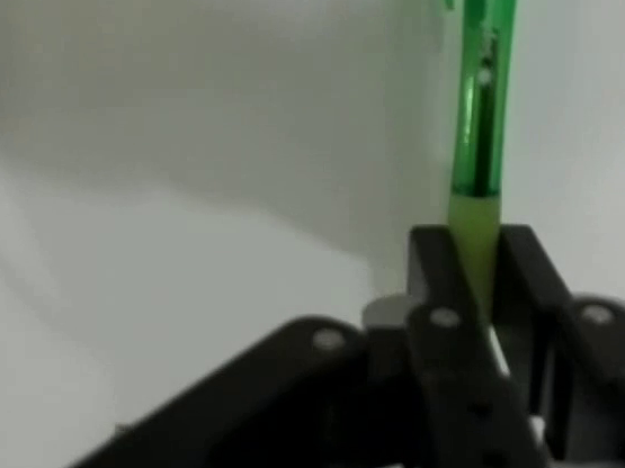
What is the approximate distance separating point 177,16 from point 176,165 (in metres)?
0.032

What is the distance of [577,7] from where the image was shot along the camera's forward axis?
0.160 m

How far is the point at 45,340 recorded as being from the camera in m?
0.197

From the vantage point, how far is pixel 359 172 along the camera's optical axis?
0.176 meters

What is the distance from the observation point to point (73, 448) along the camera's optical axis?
209 mm

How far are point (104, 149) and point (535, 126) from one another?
91 millimetres

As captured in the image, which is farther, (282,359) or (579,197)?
(579,197)

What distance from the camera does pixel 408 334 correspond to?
12.5 centimetres

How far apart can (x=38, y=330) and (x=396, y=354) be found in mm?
103

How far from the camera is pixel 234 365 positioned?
11.6 centimetres

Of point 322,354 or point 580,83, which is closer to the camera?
point 322,354

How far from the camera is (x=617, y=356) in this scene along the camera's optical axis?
0.385 feet

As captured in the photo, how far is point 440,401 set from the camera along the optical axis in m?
0.100

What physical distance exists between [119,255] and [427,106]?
0.249 feet

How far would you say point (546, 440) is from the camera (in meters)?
0.135

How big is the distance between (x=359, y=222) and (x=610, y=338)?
70 millimetres

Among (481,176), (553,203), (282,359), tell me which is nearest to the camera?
(282,359)

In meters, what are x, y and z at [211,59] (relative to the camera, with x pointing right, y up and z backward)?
(-0.021, 0.036, -0.167)

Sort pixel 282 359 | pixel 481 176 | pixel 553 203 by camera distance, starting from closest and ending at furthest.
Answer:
pixel 282 359
pixel 481 176
pixel 553 203

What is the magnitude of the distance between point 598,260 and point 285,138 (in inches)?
2.94

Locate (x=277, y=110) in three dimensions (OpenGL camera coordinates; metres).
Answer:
(-0.007, 0.026, -0.171)

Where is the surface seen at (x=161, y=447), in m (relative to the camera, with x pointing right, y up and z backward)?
(-0.018, -0.025, -0.099)
